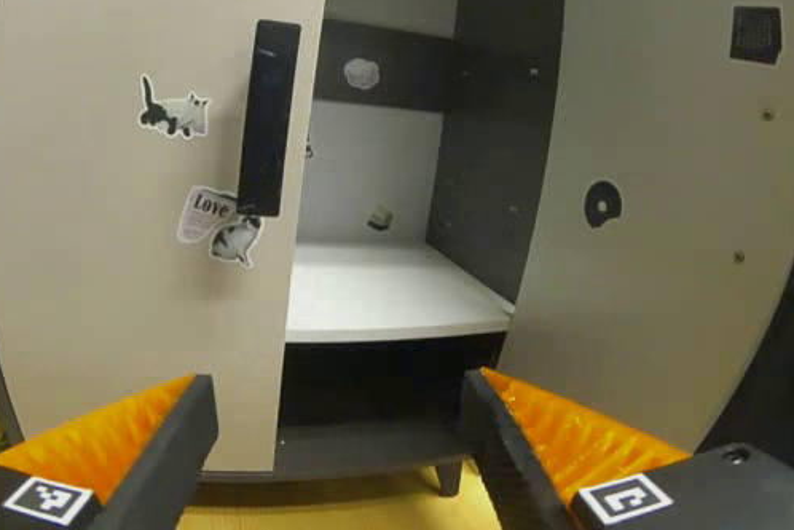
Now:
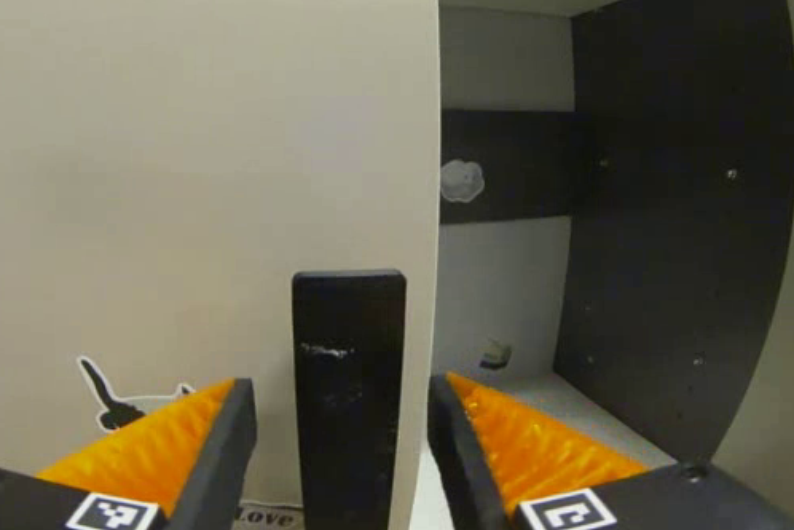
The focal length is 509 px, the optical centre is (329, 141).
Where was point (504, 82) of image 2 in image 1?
[408, 12]
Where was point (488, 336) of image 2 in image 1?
[375, 201]
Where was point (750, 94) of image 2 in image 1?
[547, 20]
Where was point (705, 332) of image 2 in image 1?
[516, 182]
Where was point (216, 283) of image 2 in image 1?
[216, 42]
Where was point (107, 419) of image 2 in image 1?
[142, 115]
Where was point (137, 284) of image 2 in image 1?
[180, 40]
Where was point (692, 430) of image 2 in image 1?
[512, 260]
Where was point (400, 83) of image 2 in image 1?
out of view
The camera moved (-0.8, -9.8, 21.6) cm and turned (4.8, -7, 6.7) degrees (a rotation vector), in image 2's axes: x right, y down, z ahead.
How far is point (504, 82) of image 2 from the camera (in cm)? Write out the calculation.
Match in image 1: (408, 12)
Lens distortion: too large to triangulate
Depth by eye ~ 50.3 cm
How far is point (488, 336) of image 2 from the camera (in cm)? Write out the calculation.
Match in image 1: (375, 201)
Lens distortion: too large to triangulate
Depth by eye ~ 51.3 cm
